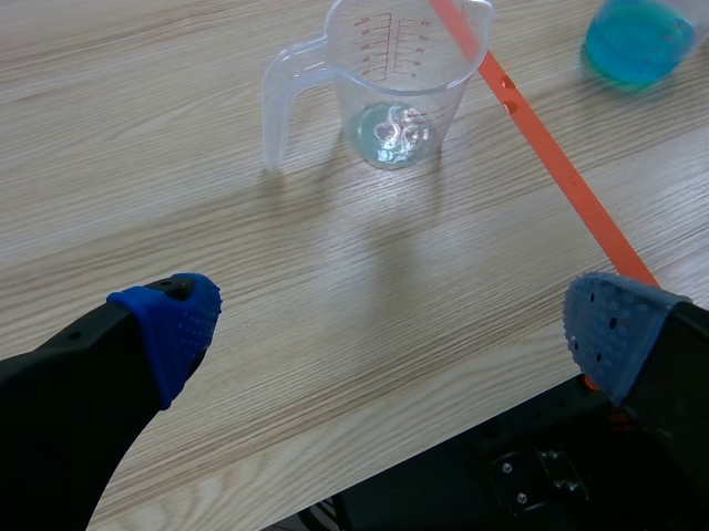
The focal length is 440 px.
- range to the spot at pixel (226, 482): 23.7 centimeters
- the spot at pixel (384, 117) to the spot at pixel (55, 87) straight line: 26.5 centimeters
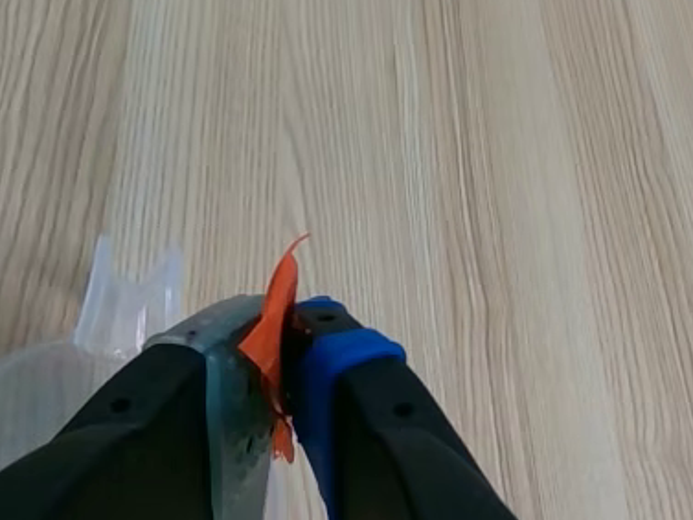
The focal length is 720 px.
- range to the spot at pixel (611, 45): 47.9 centimeters
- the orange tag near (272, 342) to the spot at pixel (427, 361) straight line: 22.2 centimeters
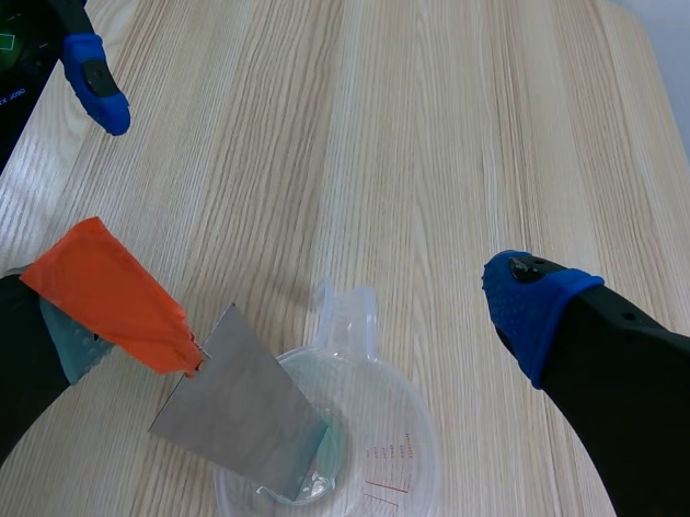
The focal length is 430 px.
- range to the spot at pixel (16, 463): 21.9 centimeters
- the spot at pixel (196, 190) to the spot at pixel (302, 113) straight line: 11.0 centimeters
